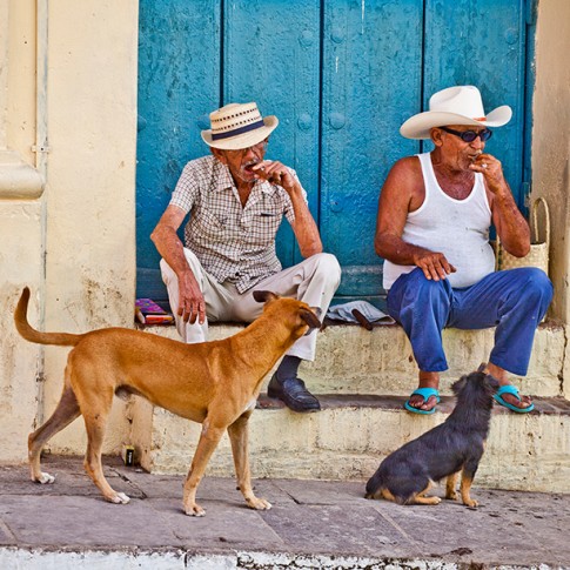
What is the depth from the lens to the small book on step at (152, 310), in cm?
1083.2
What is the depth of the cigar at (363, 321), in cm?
1109.2
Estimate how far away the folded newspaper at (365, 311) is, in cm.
1132.3
